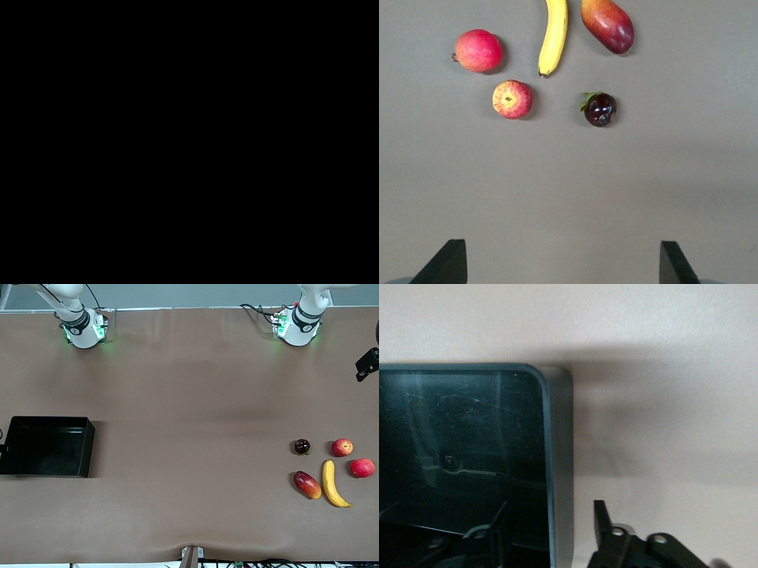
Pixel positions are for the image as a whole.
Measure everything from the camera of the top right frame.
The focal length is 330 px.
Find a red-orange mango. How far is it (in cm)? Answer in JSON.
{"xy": [607, 21], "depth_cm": 55.0}
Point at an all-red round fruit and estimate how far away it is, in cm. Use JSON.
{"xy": [479, 51], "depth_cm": 55.8}
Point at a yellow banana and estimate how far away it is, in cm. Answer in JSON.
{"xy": [555, 20], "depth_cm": 56.8}
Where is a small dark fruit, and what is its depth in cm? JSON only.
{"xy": [600, 107], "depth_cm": 57.2}
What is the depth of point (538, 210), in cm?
65.5
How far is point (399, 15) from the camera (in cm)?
62.2
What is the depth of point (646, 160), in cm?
63.1
